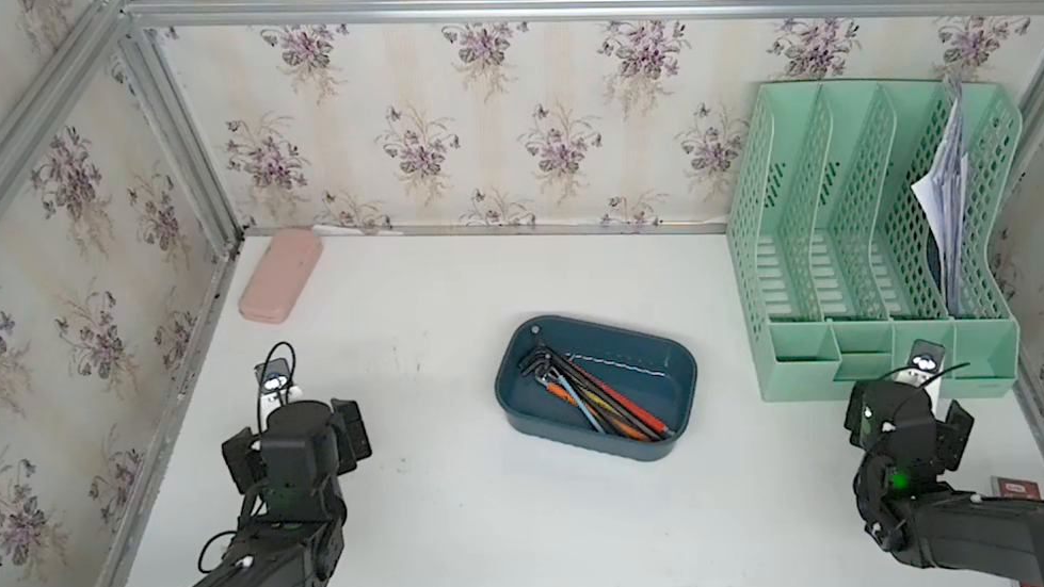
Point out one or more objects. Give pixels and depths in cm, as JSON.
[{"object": "pink case", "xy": [289, 259], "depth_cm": 115.7}]
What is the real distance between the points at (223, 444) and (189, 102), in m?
0.541
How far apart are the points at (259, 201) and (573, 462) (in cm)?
66.1
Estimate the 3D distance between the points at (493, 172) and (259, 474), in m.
0.582
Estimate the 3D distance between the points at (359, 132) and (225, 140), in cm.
19.2
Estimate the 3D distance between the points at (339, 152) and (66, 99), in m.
0.386
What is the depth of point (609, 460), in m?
0.977
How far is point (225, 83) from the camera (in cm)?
106.9
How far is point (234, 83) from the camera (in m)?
1.071
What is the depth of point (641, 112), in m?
1.127
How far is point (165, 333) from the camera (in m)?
1.099
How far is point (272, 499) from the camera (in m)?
0.688
